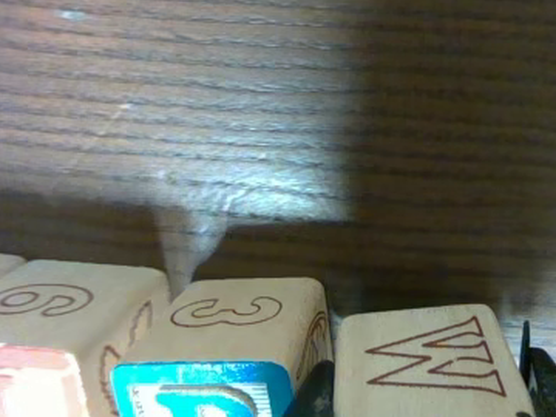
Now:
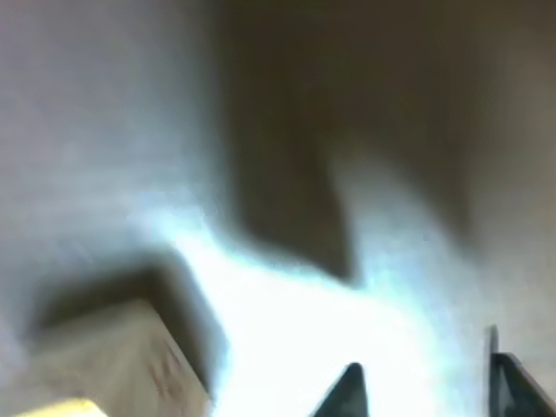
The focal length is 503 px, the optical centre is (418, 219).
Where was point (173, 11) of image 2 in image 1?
[538, 90]
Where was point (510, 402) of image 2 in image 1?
on the gripper
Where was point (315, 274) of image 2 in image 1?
out of view
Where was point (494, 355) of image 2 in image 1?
on the gripper
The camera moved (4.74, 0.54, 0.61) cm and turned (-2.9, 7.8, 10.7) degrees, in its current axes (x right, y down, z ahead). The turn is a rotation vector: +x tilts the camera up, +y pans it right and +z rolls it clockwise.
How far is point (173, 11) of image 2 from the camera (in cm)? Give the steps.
Same point in image 1: (538, 90)
Lens distortion: small
With the camera's turn undone = (538, 90) rotated by (2.9, -7.8, -10.7) degrees = (441, 52)
Shift in x = 441 - 173 = 268 px
Pixels from centre = 441 - 418 = 23 px
Depth = (focal length * move right - pixels from centre * move ahead) / shift = (503 * 4.74 - 23 * 0.61) / 268 = (2384.22 - 14.03) / 268 = 2370.19 / 268 = 8.8 cm
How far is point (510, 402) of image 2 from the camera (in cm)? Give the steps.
Same point in image 1: it moves with the camera, so can't triangulate
Estimated depth ≈ 7.5 cm
